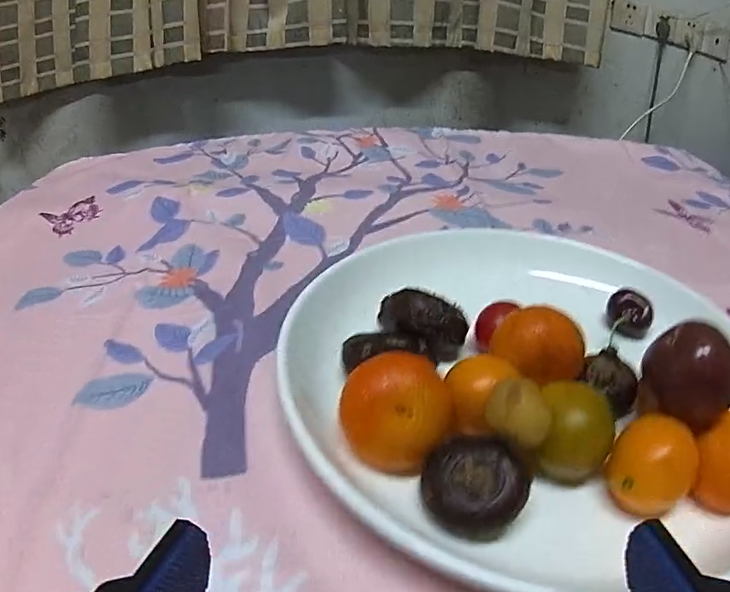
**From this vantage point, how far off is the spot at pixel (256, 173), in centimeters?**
About 50.9 centimeters

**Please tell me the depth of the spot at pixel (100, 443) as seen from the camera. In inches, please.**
About 8.6 inches

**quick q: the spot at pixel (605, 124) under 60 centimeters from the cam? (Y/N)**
N

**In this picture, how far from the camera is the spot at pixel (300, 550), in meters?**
About 0.173 meters

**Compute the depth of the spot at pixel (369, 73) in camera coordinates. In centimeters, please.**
About 101.5 centimeters

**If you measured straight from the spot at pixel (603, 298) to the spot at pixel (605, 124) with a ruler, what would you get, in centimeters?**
About 95.4 centimeters

